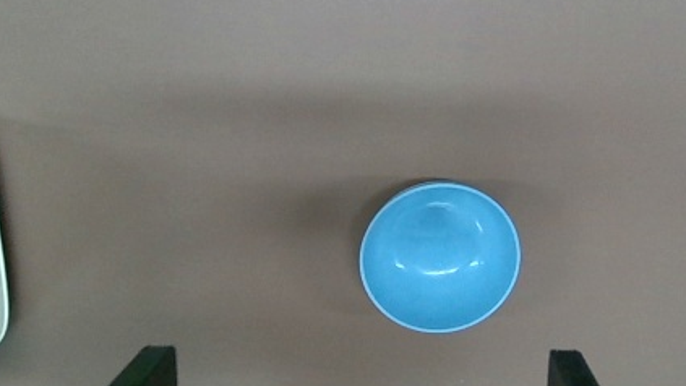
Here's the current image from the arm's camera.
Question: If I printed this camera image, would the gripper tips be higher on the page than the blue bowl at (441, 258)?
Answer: No.

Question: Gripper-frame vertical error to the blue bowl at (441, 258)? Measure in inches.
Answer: 3.7 inches down.

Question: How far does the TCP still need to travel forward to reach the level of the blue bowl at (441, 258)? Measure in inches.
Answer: 15.6 inches.

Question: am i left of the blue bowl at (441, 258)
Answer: Yes.

